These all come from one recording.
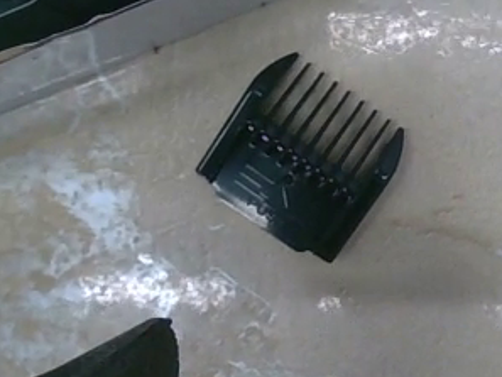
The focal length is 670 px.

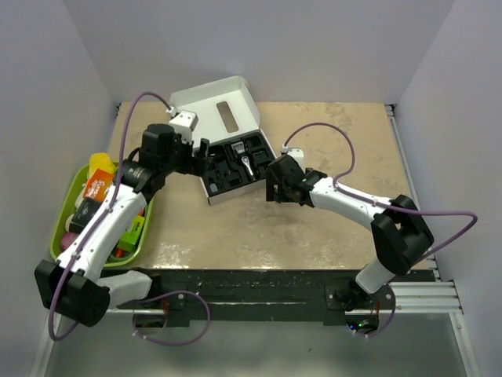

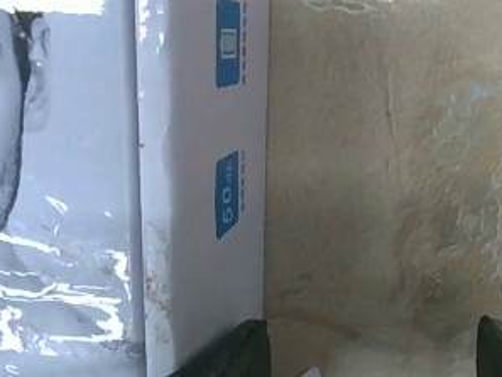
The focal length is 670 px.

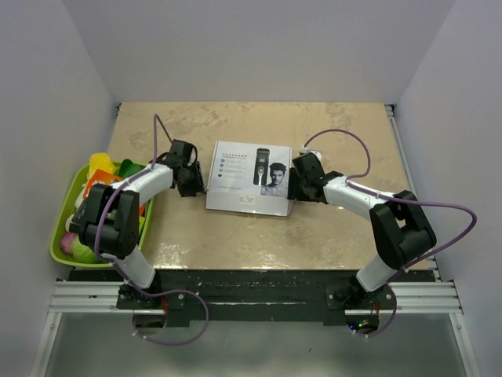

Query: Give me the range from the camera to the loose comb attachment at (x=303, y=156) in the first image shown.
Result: 19.8 centimeters.
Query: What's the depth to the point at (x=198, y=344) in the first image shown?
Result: 22.3 centimeters.
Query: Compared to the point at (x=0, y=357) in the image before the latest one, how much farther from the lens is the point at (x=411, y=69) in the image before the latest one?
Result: 3.1 centimeters.
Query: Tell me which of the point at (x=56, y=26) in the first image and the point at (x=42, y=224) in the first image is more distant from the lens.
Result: The point at (x=42, y=224) in the first image.
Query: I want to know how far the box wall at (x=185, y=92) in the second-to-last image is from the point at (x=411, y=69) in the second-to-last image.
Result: 6.2 centimeters.
